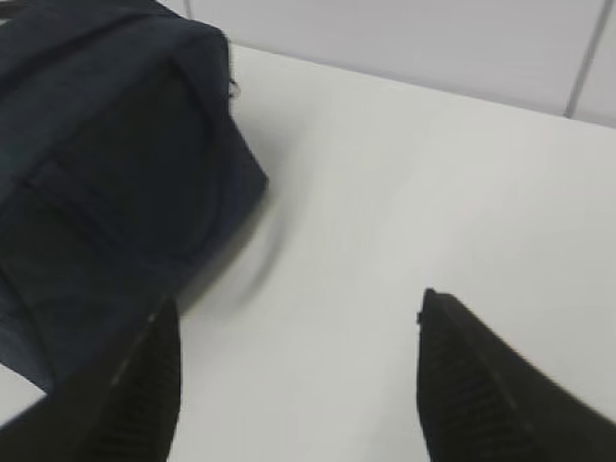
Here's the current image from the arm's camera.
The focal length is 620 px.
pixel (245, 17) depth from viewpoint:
25.8 inches
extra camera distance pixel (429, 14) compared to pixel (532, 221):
3.0 inches
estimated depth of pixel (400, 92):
23.0 inches
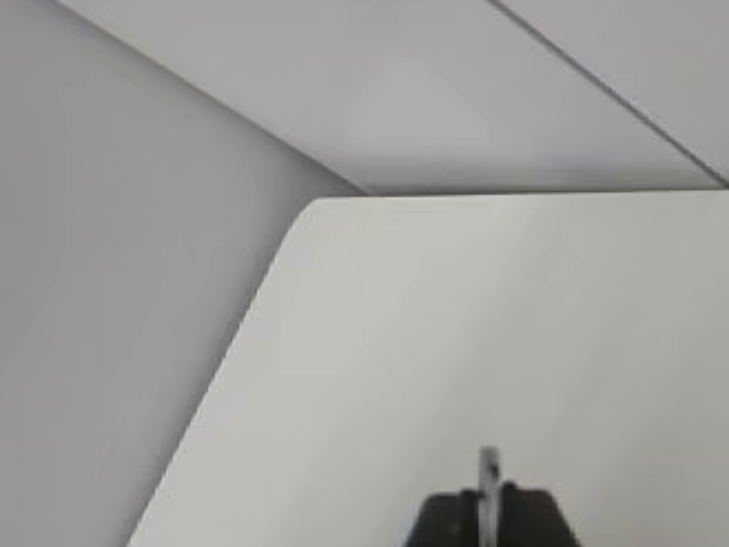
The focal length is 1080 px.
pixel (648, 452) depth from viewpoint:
12.7 inches
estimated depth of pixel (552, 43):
13.2 inches
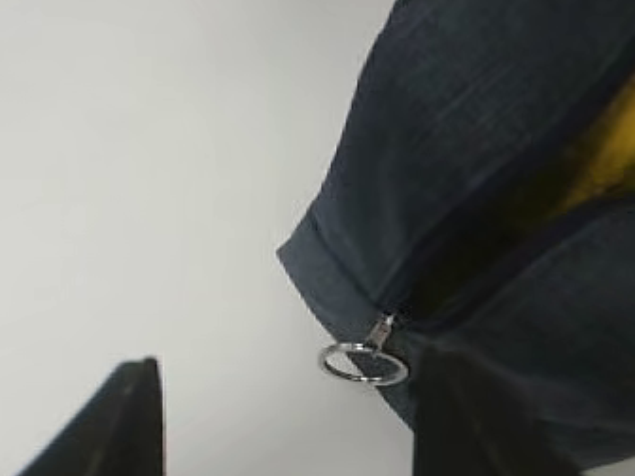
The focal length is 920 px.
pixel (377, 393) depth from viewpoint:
14.6 inches
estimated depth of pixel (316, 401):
14.5 inches
